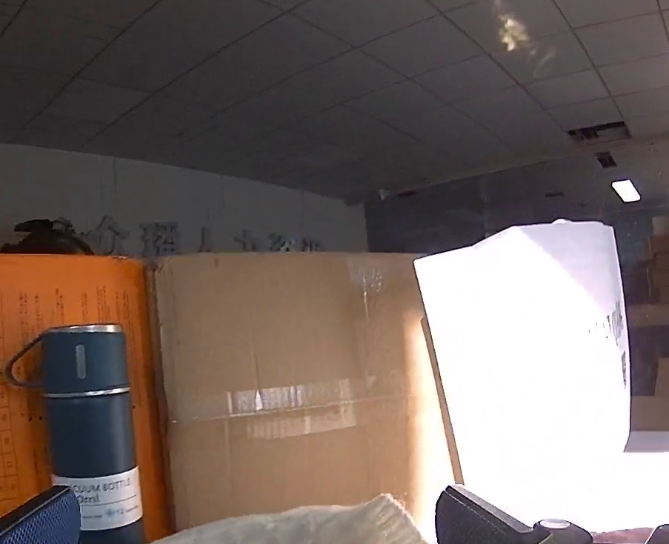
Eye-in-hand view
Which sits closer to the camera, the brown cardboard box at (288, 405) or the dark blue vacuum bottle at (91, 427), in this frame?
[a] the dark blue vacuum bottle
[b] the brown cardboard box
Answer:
a
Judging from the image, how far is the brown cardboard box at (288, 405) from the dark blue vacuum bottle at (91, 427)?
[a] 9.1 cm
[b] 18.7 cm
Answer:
b
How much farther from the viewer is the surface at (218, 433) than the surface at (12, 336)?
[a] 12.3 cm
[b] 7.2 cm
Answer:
b
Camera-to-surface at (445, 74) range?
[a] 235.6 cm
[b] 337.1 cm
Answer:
b
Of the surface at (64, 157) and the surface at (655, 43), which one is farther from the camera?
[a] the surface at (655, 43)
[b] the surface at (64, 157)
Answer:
b
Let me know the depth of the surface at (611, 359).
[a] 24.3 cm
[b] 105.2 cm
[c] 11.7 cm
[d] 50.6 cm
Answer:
d
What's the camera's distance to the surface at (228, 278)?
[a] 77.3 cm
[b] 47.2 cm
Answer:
b
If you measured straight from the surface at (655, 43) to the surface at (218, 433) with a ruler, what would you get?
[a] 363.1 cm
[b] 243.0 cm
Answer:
a
